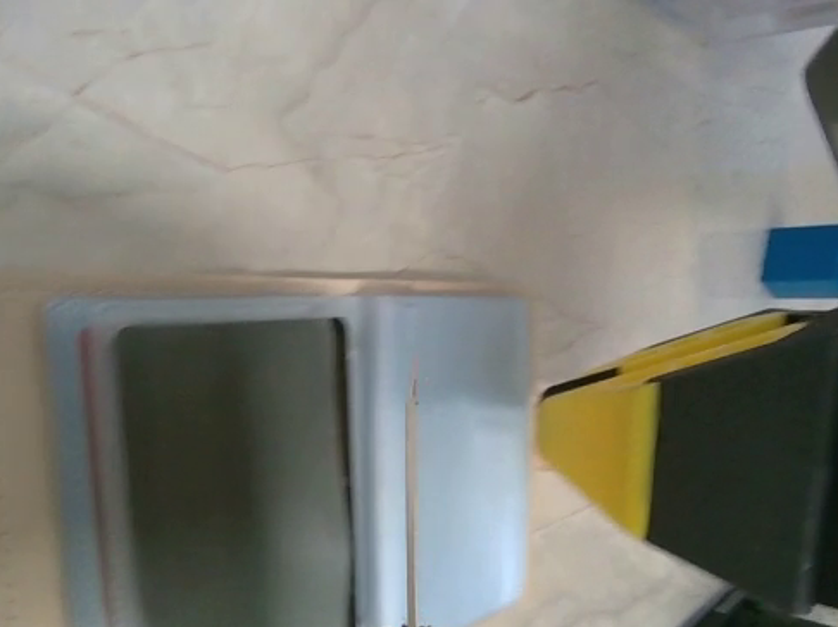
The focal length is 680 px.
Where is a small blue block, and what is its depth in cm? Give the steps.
Location: (807, 259)
Edges: (811, 226), (811, 297)
Span in pixels = 297 − 226 = 71 px
Actual span ≈ 3.9 cm
Distance = focal length × actual span ÷ span in pixels = 680 × 3.9 ÷ 71 = 37.4 cm
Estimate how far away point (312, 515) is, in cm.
16.3
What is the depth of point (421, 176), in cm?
17.9
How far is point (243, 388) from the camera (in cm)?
14.5
